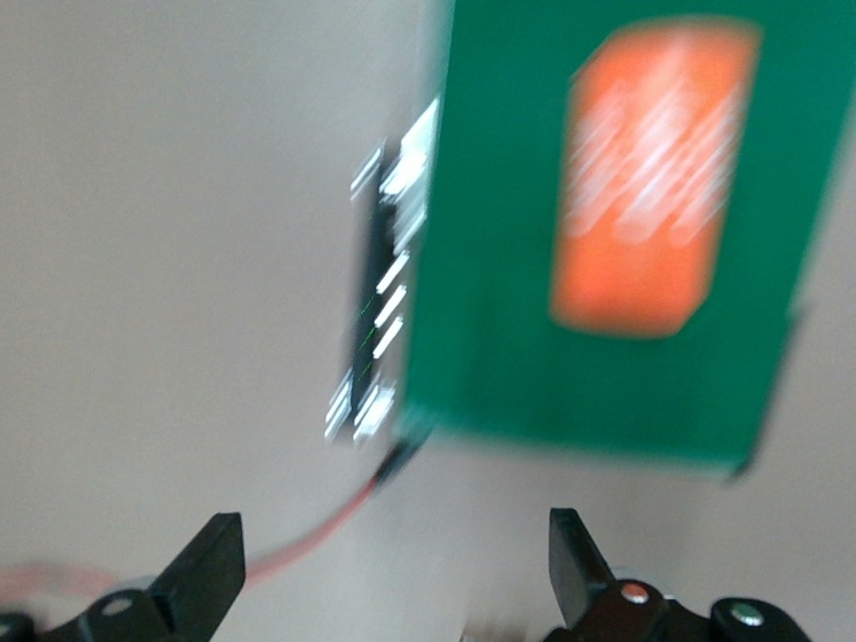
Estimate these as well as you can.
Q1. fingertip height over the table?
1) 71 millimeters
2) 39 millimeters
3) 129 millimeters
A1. 3

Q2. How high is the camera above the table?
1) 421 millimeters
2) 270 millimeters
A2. 2

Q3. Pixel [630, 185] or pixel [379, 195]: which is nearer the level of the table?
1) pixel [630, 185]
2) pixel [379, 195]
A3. 2

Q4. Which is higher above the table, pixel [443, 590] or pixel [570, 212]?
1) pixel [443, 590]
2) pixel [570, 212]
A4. 2

